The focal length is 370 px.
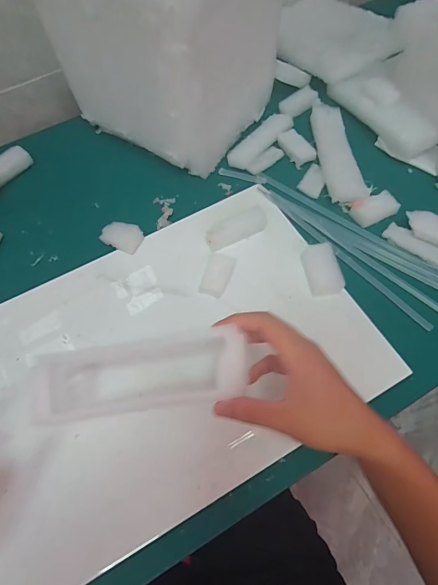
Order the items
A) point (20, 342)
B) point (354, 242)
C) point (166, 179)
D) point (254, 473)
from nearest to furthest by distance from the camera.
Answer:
point (254, 473)
point (20, 342)
point (354, 242)
point (166, 179)

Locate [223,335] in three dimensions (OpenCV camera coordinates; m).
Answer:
(0.004, 0.035, 0.305)

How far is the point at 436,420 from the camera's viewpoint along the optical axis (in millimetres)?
1097

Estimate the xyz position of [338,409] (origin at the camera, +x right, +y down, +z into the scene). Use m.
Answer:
(0.090, 0.088, 0.277)

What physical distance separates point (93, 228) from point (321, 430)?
37.3 centimetres

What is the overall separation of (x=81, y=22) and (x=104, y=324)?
32.2 centimetres

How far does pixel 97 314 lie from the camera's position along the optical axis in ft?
1.394

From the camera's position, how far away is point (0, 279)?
18.33 inches

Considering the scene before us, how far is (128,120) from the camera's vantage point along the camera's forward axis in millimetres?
493

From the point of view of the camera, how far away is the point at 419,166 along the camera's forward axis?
0.519 m

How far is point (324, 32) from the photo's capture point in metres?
0.608

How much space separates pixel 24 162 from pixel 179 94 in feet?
0.900

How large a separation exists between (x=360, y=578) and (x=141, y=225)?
1.031 metres

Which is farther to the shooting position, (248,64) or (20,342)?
(248,64)

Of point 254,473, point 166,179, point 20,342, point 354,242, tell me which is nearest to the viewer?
point 254,473

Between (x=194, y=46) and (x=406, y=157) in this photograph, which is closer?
(x=194, y=46)

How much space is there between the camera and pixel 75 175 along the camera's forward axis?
21.09 inches

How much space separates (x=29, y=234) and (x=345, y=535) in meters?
1.032

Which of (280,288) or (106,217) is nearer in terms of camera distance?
(280,288)

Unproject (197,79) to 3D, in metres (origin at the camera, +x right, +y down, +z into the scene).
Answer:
(-0.023, -0.226, 0.391)

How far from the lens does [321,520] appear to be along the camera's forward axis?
3.167 feet

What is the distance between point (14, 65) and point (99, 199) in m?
0.241

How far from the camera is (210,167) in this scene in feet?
1.688
